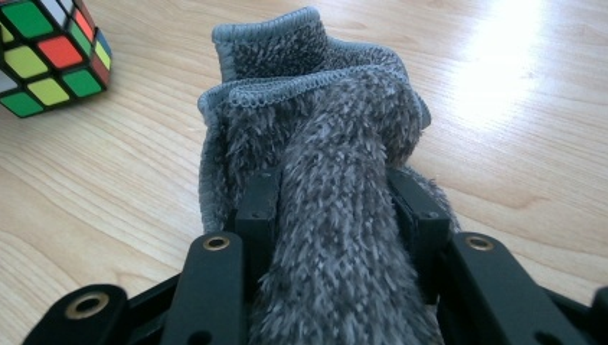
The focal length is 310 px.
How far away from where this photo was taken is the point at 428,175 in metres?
0.161

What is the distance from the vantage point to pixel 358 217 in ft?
0.227

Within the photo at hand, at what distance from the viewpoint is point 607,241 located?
140 millimetres

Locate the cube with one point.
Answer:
(49, 54)

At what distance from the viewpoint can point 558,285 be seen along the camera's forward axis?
0.426 feet

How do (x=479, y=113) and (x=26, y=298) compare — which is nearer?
(x=26, y=298)

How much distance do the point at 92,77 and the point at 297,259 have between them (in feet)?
0.620

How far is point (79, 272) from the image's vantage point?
0.136 m

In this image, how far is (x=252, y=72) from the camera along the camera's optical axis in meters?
0.118

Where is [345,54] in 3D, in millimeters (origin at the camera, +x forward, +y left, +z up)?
(132, -17, 50)

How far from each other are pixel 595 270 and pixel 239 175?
0.154 meters

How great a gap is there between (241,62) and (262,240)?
72mm

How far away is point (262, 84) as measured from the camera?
0.365ft

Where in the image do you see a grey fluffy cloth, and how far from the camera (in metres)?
(323, 130), 0.088 metres

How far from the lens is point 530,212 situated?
14.9 centimetres

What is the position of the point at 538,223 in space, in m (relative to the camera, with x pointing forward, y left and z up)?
(0.145, -0.110, -0.024)

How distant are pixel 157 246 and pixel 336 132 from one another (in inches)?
4.11

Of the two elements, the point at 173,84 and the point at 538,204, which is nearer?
the point at 538,204

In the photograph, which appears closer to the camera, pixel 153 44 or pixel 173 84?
pixel 173 84
